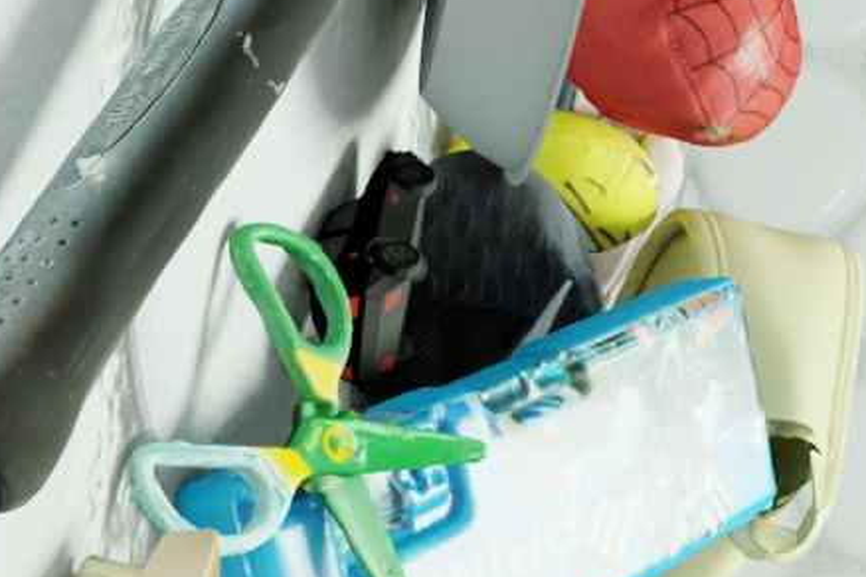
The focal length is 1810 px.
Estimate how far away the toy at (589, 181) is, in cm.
76.9
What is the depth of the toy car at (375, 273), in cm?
58.9
